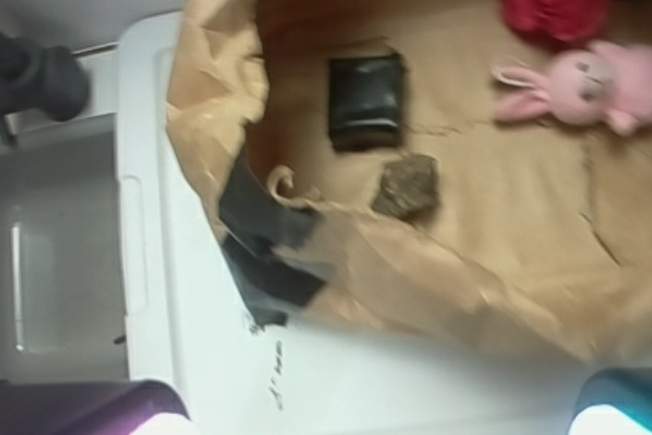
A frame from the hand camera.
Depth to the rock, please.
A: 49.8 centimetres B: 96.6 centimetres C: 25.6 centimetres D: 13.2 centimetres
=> C: 25.6 centimetres
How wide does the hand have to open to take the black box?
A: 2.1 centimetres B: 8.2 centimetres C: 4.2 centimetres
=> C: 4.2 centimetres
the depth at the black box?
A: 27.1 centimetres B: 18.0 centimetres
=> A: 27.1 centimetres
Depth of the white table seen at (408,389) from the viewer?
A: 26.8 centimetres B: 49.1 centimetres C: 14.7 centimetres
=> A: 26.8 centimetres
